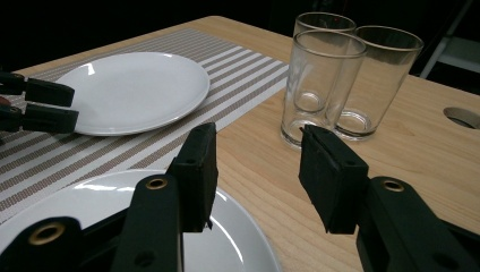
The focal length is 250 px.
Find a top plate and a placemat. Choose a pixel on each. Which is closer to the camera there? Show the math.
Top plate: at (140, 88), depth ≈ 34.2 cm
Placemat: at (49, 161), depth ≈ 24.3 cm
Comparison: 24.3 < 34.2
Closer to the camera: placemat
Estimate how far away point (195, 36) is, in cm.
51.2
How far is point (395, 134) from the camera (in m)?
0.296
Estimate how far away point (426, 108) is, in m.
0.341
